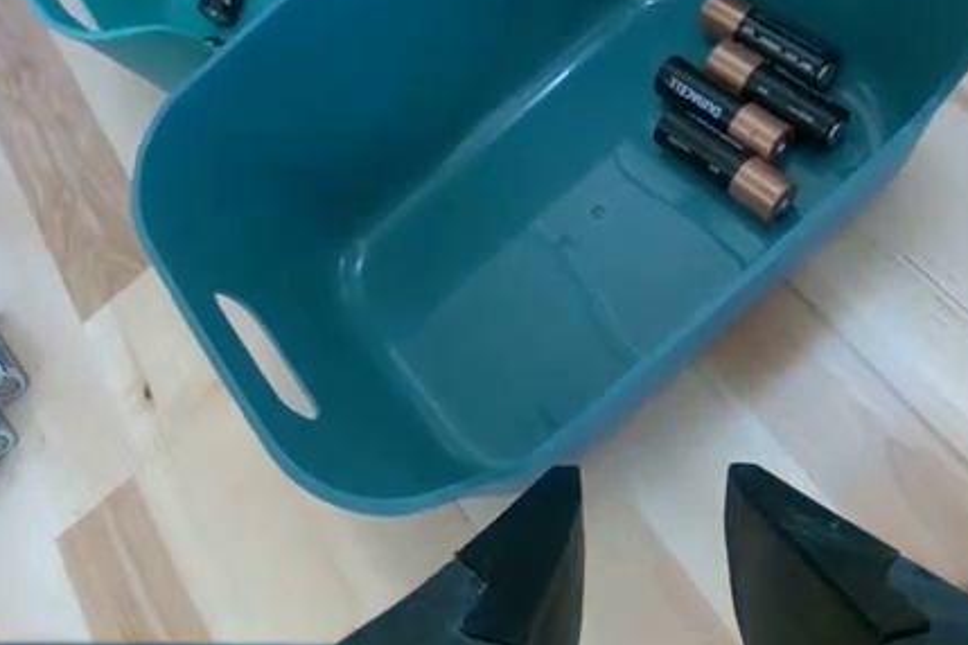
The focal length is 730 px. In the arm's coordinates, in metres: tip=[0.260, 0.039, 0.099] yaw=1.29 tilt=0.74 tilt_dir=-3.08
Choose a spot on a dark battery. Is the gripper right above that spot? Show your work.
Dark battery: pixel (696, 98)
Going straight down, the gripper lands at: (730, 561)
Error right in the picture ≈ 0.001 m
Error up in the picture ≈ 0.142 m
Picture right, in the arm's axes = (cos(yaw), sin(yaw)) = (cos(1.29), sin(1.29)) = (0.277, 0.961)
Picture up, in the arm's axes = (-sin(yaw), cos(yaw)) = (-0.961, 0.277)
Move = error right * picture right + error up * picture up = 0.001 * (0.277, 0.961) + 0.142 * (-0.961, 0.277) = (-0.136, 0.040) m
New position = tip + move = (0.260, 0.039) + (-0.136, 0.040) = (0.124, 0.079) m
Length of the move = sqrt((-0.136)^2 + 0.040^2) = 0.142 m
Lined up (within 0.02 m)? 0.142 >= 0.02, so no
